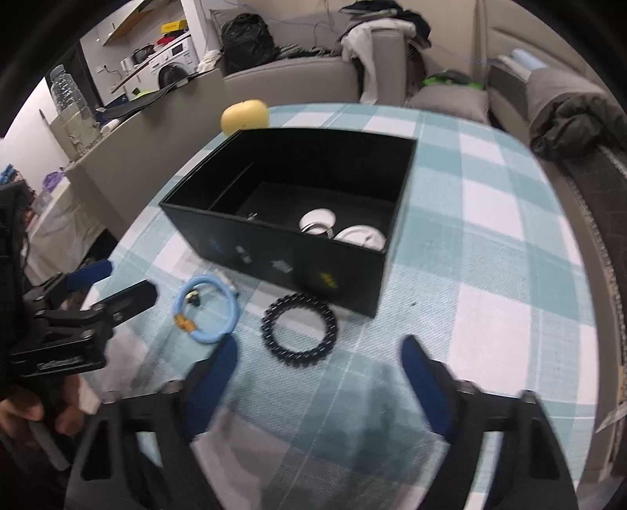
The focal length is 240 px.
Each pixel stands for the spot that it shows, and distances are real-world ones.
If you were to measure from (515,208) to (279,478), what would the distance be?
0.330 meters

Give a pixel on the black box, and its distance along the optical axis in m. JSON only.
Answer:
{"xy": [274, 251], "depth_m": 0.140}

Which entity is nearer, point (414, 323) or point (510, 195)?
point (414, 323)

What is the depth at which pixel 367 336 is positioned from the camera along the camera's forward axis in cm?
15.5

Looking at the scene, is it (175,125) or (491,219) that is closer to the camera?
(491,219)

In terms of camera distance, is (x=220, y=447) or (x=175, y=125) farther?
(x=175, y=125)

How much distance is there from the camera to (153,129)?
0.296 m

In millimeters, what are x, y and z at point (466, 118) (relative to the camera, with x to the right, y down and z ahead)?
(754, -798, 892)

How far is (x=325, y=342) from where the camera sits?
14.9cm

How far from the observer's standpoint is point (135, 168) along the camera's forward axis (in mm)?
299

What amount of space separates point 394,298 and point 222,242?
0.129m

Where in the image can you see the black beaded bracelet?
(299, 332)

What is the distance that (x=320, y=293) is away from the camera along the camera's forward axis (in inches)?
6.39

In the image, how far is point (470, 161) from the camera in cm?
25.2

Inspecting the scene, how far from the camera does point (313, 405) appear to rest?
0.442 ft

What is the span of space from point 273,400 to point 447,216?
0.213m

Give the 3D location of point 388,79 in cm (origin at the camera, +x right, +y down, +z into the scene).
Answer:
(33.7, -96.6, 89.0)

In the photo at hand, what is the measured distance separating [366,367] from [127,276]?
0.274m

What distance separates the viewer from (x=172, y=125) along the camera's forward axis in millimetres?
328
